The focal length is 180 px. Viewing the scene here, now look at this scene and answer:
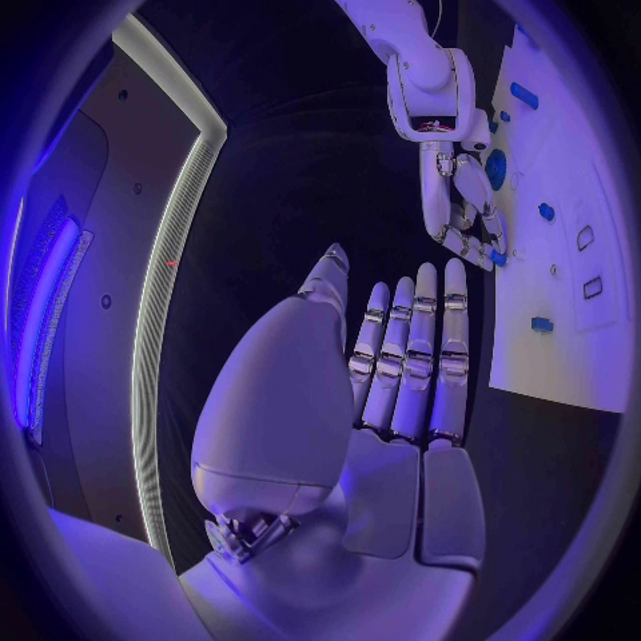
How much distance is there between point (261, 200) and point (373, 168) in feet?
1.85

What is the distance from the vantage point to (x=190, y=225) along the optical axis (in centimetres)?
108.2

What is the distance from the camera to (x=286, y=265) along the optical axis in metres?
0.72

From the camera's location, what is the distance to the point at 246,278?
2.572 ft

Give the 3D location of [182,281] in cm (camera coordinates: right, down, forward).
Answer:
(-93.4, -21.2, 98.9)

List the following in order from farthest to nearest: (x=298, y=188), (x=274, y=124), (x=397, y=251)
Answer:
(x=274, y=124)
(x=298, y=188)
(x=397, y=251)

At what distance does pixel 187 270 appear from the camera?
0.98 m

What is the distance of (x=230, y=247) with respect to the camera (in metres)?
0.86

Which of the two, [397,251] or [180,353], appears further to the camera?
[180,353]

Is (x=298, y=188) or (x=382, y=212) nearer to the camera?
(x=382, y=212)

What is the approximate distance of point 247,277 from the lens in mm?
783

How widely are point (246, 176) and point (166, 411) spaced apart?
51.74 inches

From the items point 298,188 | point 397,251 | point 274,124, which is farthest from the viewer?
point 274,124

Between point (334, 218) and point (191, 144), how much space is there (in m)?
1.42

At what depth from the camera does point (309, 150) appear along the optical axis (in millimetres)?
793

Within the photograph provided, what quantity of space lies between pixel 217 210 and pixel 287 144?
1.801 feet

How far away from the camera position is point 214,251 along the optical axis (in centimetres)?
90.6

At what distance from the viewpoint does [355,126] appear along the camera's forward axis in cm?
72.6

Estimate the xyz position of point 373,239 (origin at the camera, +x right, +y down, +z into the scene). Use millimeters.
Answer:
(177, -231, 612)

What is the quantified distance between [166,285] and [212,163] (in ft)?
2.88

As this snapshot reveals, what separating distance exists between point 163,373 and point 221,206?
0.97 meters

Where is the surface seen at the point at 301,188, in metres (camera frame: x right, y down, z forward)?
(-0.102, -0.490, 0.761)

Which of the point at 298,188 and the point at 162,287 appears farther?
the point at 162,287
